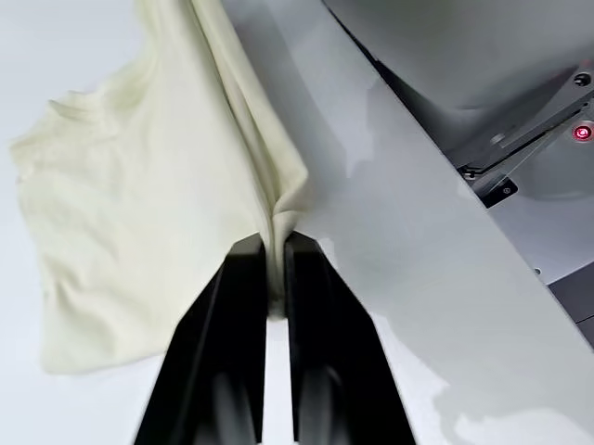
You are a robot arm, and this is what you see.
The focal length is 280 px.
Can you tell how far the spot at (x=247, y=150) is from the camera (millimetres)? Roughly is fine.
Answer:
113 mm
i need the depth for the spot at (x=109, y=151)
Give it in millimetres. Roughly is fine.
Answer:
223 mm
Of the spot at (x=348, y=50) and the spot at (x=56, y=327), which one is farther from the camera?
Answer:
The spot at (x=56, y=327)
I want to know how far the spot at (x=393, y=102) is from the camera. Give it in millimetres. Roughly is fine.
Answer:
144 mm
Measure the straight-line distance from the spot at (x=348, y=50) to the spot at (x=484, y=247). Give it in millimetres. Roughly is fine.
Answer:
126 mm
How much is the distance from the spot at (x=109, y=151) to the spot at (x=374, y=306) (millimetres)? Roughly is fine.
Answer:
228 mm
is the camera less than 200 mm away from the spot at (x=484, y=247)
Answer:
Yes
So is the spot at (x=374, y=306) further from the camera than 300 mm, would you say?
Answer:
No
